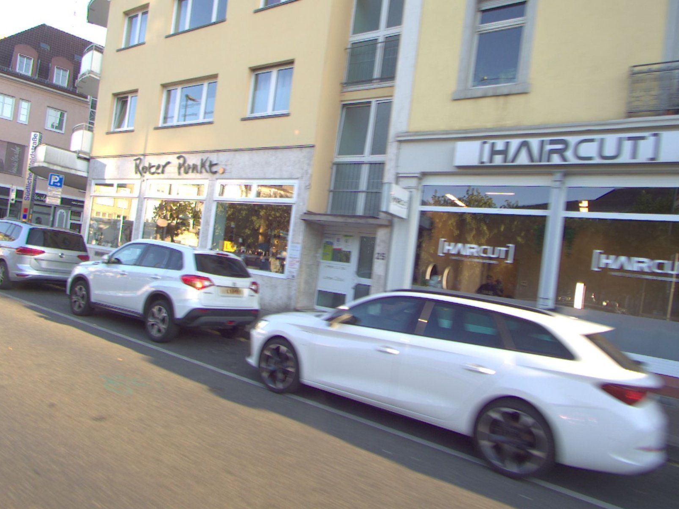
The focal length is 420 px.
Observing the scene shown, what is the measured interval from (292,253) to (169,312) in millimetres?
4764

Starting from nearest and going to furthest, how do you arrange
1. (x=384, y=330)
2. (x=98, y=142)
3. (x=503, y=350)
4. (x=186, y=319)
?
(x=503, y=350), (x=384, y=330), (x=186, y=319), (x=98, y=142)

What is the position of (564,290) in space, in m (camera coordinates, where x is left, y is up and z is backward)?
(-6.63, -1.03, -12.17)

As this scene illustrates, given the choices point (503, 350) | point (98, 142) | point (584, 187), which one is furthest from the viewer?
point (98, 142)

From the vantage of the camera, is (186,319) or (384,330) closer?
(384,330)

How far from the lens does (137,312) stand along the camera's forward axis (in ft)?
23.4

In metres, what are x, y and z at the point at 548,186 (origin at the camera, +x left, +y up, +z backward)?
(-4.09, 1.28, -8.14)

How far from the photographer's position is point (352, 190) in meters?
11.3

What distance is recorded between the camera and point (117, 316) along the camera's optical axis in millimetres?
8619

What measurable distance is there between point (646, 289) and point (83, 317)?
44.3 feet

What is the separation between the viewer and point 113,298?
7.52 meters

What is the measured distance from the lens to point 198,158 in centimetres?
1352

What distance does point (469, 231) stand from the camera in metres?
13.9

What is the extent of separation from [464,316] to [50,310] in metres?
8.03

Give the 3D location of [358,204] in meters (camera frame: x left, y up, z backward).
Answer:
(-0.52, 1.27, -11.16)

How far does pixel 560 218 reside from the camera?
7924 mm

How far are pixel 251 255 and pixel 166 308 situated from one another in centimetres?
1019

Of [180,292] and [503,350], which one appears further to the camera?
[180,292]

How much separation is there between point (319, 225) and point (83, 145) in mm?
11677

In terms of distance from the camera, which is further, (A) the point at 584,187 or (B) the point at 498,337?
(A) the point at 584,187

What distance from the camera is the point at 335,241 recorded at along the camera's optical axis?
1145 cm

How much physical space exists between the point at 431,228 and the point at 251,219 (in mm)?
11430

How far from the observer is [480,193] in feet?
34.6
